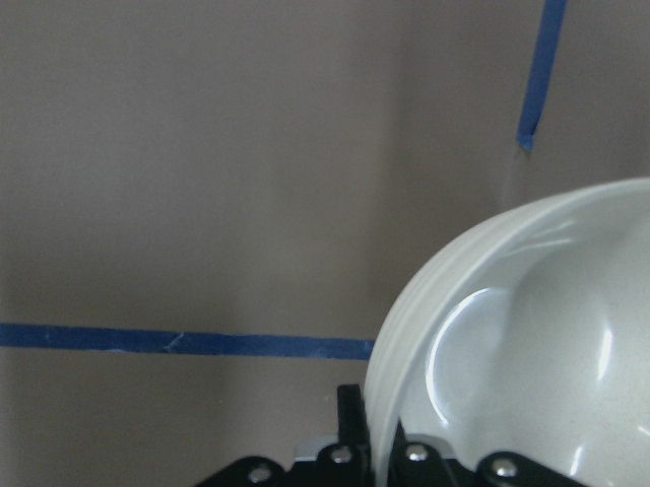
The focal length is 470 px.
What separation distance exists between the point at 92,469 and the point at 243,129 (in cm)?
15.7

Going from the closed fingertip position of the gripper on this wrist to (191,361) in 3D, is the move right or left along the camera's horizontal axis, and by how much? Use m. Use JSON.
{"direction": "left", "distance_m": 0.070}

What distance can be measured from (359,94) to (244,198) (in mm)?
61

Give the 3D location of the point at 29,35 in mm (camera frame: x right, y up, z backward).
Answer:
(-103, 73, -162)

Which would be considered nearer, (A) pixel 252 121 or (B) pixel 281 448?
(A) pixel 252 121

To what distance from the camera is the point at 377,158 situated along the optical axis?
192mm

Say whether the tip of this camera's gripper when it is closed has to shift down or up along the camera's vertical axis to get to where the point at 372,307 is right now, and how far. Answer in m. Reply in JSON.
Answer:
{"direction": "up", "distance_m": 0.030}

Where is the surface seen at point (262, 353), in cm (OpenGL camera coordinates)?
(-2.8, -4.6, -20.2)

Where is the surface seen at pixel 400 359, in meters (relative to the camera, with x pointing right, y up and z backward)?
(0.020, -0.031, -0.127)

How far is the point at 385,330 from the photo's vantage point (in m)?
0.147

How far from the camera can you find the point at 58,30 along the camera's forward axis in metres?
0.163

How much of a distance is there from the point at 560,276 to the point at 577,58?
9.2 centimetres

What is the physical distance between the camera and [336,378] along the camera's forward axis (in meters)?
0.210

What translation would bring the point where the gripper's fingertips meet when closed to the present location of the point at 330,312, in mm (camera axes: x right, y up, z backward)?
(-11, 28, -43)

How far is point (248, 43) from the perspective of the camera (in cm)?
17.5

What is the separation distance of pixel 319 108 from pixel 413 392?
0.411ft

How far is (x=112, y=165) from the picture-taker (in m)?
0.176

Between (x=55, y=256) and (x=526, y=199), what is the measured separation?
0.195 meters

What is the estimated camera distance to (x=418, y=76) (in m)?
0.188

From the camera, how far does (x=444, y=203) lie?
201 millimetres

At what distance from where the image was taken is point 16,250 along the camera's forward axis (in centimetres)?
17.6

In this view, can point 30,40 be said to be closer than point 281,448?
Yes

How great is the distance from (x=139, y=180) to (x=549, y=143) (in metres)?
0.170

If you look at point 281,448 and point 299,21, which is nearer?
point 299,21

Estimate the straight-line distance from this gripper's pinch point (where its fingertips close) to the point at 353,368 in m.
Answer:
0.050
